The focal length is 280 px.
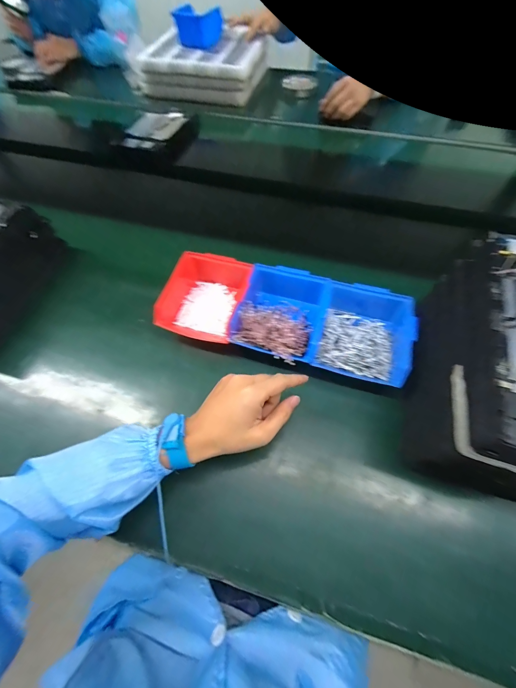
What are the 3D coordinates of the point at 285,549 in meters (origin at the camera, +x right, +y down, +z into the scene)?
(0.032, 0.235, 0.316)

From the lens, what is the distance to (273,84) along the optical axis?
1.004 meters

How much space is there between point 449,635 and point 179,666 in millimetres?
288

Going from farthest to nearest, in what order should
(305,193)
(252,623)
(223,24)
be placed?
1. (223,24)
2. (305,193)
3. (252,623)

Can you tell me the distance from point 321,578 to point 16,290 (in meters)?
0.637

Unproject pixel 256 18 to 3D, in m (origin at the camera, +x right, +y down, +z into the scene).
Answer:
(-0.004, -0.982, 0.837)

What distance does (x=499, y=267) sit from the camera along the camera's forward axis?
28.7cm

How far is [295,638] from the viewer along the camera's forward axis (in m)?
0.363

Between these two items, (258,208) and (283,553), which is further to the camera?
(258,208)

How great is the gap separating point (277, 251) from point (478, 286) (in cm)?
61.5

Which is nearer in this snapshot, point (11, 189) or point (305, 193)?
point (305, 193)

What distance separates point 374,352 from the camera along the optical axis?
1.347 feet

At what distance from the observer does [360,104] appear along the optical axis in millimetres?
772

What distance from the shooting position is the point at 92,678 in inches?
9.41

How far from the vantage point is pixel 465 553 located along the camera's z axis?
0.309 meters

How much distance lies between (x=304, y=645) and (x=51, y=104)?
1.703 meters

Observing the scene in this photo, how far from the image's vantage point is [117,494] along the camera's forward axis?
268 millimetres

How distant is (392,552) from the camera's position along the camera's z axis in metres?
0.316

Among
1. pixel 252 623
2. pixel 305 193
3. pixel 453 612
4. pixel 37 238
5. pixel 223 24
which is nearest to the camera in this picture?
pixel 453 612

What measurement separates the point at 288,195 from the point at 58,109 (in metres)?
1.035

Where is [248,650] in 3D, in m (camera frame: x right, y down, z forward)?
(-0.011, 0.375, 0.339)

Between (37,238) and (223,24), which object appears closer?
(37,238)

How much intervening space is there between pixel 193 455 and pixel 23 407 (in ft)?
0.942
